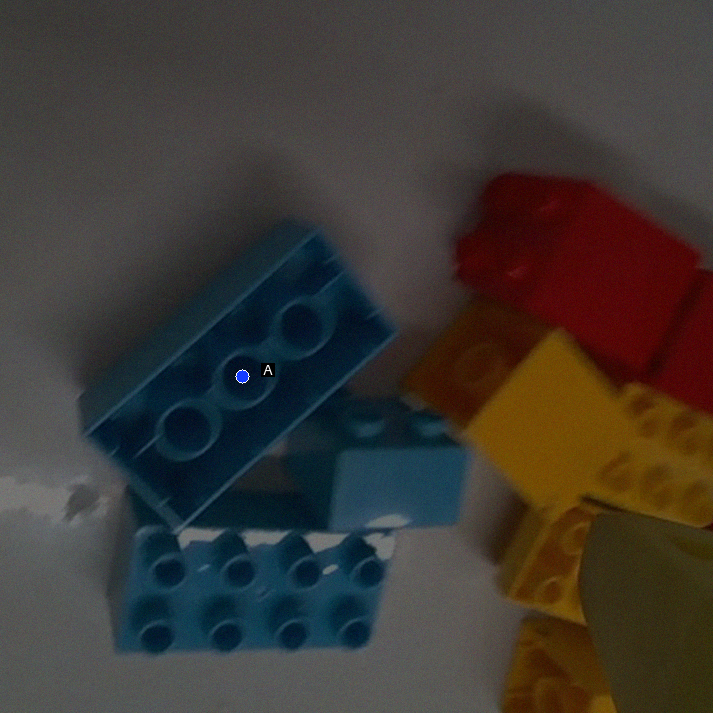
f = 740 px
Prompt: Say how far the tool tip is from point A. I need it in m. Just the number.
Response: 0.066

